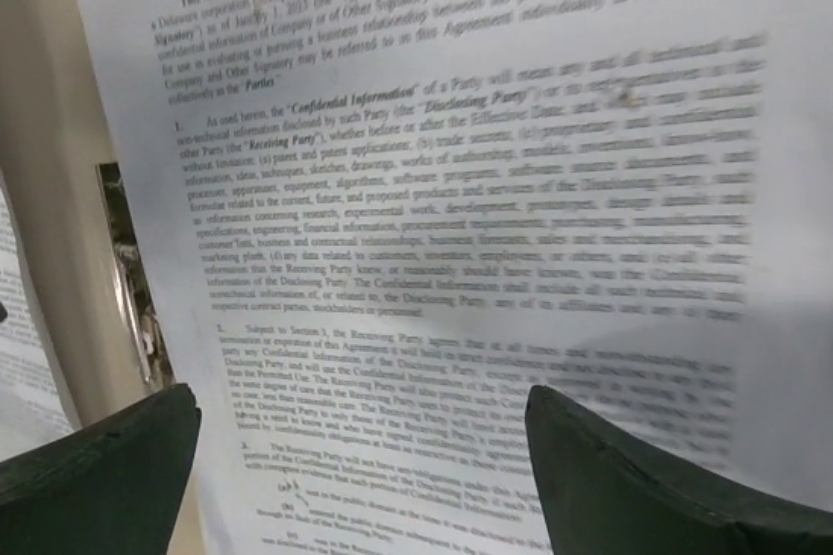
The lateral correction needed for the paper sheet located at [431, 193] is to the right.
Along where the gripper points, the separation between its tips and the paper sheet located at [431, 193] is 4.9 cm.
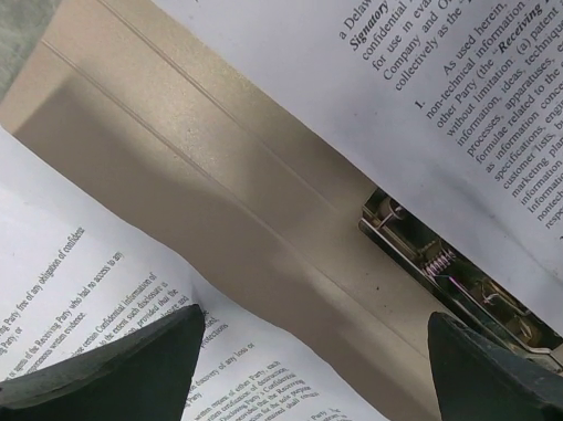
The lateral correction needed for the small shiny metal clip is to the right.
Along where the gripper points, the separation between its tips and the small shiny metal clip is 1.3 cm.
